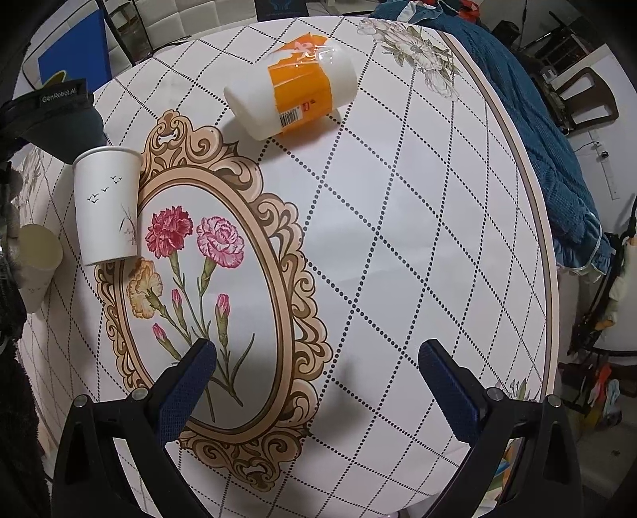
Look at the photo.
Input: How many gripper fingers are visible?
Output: Two
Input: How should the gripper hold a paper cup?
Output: Gently, without crushing it
Input: Range to point (426, 205) in m? Roughly is fine.
Output: roughly 0.21 m
Input: What's the camera's distance to point (398, 147) in m? Roughly is fine.
Output: roughly 0.20 m
Input: Tell me which of the table at (398, 239) and the orange-and-white bottle at (295, 100) sits nearer to the lens.
Output: the orange-and-white bottle
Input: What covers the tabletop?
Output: A white tablecloth with a diamond pattern
Input: I'd like to know the distance between the table at (398, 239) and the orange-and-white bottle at (295, 100). Give it in m. Roughly is fine.
Output: roughly 0.14 m
